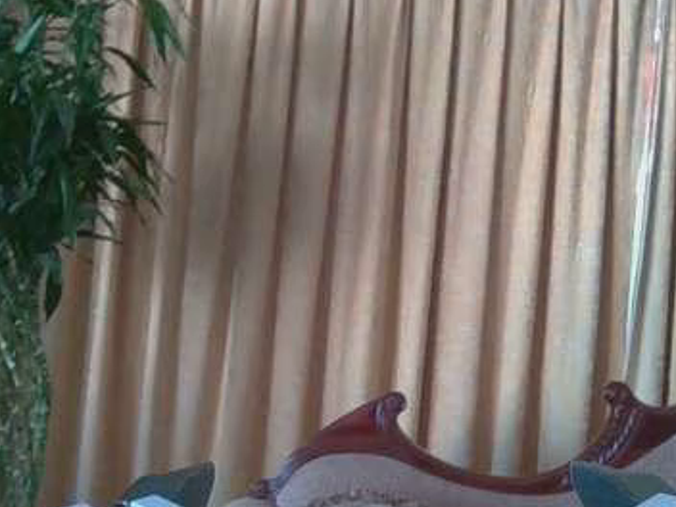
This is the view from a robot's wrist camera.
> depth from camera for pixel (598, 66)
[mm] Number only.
2456
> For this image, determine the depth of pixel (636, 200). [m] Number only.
2.393
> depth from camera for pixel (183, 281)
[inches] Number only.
100.8
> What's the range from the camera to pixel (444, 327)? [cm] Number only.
243.4
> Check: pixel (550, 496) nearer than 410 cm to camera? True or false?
True
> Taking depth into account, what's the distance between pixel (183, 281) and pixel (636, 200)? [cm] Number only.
150.2
